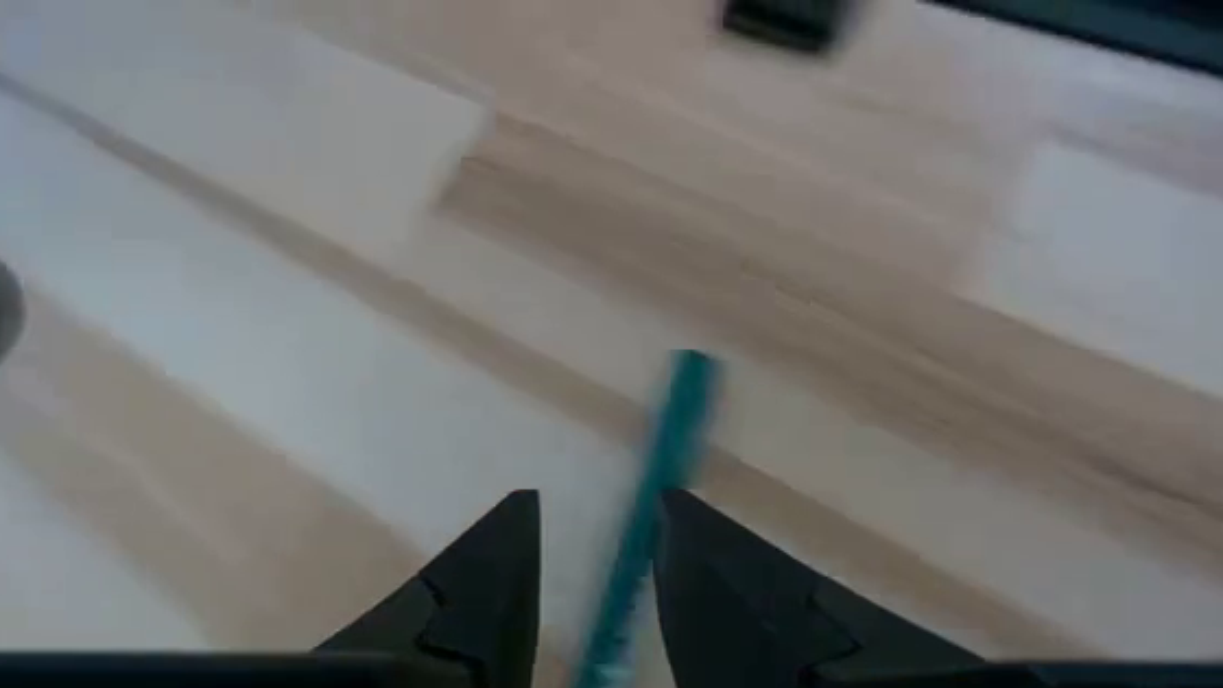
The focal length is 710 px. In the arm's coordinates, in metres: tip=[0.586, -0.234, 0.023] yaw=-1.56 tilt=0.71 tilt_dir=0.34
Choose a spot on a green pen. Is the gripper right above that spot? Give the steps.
Green pen: at (673, 426)
Going straight down, the gripper lands at: (617, 535)
Gap right in the image ≈ 0.011 m
Gap up in the image ≈ 0.018 m
Image right, in the arm's axes = (cos(yaw), sin(yaw)) = (cos(-1.56), sin(-1.56)) = (0.011, -1.000)
Image up, in the arm's axes = (-sin(yaw), cos(yaw)) = (1.000, 0.011)
Move = gap right · image right + gap up · image up = 0.011 · (0.011, -1.000) + 0.018 · (1.000, 0.011) = (0.018, -0.011) m
New position = tip + move = (0.586, -0.234) + (0.018, -0.011) = (0.604, -0.245) m
Distance to move = √(0.018² + (-0.011)²) = 0.021 m
Lined up (within 0.02 m)? 0.021 ≥ 0.02, so no
